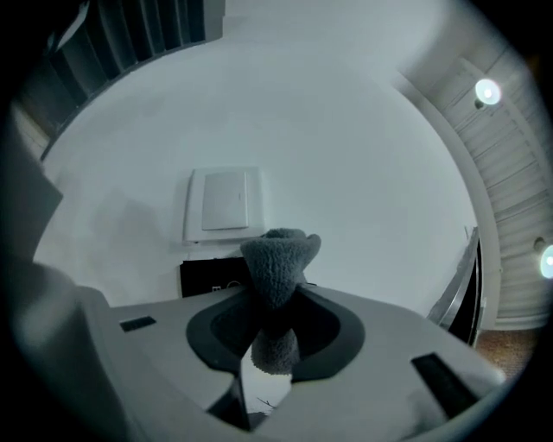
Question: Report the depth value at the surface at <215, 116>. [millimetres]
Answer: 150 millimetres

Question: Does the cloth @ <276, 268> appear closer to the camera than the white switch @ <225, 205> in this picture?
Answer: yep

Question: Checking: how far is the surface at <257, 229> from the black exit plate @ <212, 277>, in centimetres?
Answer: 5.6 centimetres

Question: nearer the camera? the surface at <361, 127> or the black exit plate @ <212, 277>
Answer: the black exit plate @ <212, 277>

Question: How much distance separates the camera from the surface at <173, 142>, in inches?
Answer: 5.1 inches

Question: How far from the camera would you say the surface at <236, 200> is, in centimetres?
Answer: 11.8 centimetres

